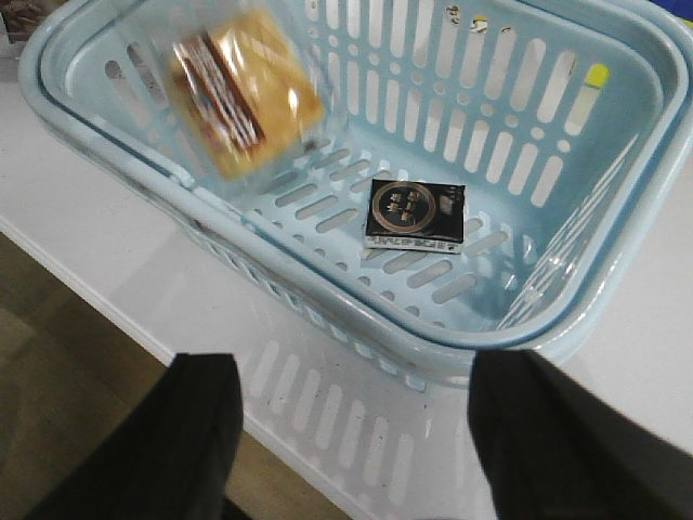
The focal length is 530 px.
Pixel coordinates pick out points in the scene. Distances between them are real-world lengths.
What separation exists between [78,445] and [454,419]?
3.387ft

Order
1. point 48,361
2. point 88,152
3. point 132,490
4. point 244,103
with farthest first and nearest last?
1. point 48,361
2. point 244,103
3. point 88,152
4. point 132,490

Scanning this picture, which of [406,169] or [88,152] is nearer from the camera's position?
[88,152]

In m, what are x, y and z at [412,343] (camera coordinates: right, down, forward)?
(0.025, 0.035, 0.196)

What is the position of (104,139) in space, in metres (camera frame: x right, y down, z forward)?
(-0.113, -0.051, 0.255)

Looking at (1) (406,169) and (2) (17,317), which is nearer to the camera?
(1) (406,169)

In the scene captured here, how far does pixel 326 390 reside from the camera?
376mm

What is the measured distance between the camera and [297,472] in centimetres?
35.1

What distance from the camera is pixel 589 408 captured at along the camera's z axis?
0.084m

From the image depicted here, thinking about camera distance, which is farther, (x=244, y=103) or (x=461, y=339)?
(x=244, y=103)

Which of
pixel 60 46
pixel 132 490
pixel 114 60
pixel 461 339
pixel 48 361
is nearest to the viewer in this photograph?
pixel 132 490

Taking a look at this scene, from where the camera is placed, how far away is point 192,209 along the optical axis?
0.766 feet

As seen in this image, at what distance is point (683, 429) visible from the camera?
349mm

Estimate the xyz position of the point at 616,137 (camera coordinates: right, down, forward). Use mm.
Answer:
(158, -64, 310)

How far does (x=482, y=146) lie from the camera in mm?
399

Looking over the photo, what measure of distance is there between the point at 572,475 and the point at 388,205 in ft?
1.113

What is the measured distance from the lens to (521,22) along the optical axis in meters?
0.311

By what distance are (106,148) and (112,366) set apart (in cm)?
108.4

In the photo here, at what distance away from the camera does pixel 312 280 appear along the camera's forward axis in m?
0.212

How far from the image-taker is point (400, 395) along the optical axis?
37.1 centimetres

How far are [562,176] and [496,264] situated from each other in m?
0.082

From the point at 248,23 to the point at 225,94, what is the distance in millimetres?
55

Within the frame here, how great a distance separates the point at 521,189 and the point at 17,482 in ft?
3.847
